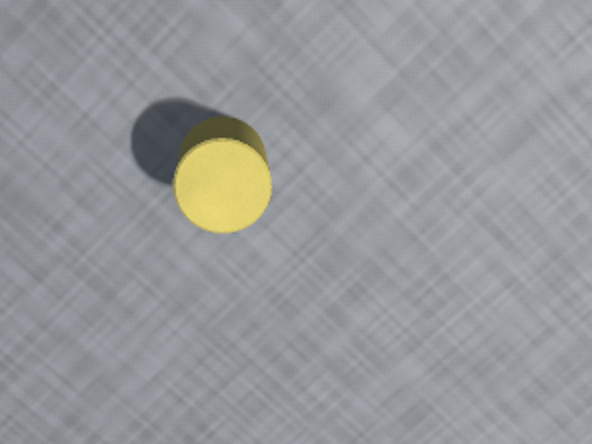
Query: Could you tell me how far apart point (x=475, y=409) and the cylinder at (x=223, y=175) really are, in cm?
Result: 21.0 centimeters
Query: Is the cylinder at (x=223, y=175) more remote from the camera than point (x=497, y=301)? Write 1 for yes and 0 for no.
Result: 0
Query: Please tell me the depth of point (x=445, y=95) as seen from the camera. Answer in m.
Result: 0.417 meters
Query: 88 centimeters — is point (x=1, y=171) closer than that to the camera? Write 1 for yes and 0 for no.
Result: 1
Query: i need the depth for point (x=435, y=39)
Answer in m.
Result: 0.408 meters
